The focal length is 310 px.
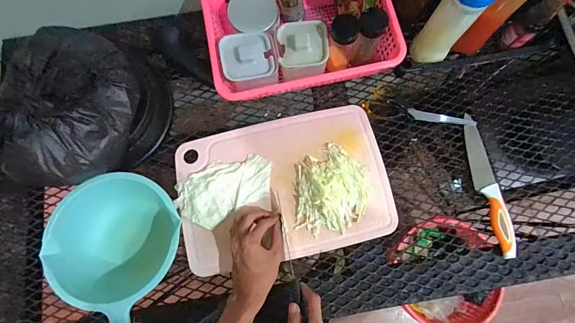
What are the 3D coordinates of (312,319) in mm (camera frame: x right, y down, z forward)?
(33, 213, 418)

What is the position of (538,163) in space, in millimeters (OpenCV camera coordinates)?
(443, 4, 546)

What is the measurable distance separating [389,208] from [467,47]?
331 millimetres

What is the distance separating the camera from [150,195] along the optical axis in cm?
52.3

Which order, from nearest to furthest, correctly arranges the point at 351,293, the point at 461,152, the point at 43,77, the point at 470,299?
the point at 43,77 < the point at 351,293 < the point at 461,152 < the point at 470,299

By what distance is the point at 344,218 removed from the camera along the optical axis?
50.8 cm

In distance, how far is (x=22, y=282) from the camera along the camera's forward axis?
506 mm

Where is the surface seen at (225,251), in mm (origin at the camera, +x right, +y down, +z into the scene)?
(-104, 149, 515)

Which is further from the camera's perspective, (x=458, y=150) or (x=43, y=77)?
(x=458, y=150)

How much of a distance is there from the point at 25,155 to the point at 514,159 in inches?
30.66

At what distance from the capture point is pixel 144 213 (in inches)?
20.62

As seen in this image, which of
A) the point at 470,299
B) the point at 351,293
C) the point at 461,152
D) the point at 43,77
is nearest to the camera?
the point at 43,77

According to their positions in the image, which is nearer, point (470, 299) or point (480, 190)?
point (480, 190)

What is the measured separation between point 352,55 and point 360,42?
0.026 m

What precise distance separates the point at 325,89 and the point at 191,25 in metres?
0.314

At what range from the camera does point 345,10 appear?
0.563 meters

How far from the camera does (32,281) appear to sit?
0.505 meters

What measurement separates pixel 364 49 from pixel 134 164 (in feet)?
1.470

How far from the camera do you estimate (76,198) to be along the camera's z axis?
1.514ft

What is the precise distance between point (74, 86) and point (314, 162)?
367mm

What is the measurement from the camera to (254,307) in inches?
16.82

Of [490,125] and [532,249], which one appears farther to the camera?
[490,125]

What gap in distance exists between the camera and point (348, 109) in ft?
1.808
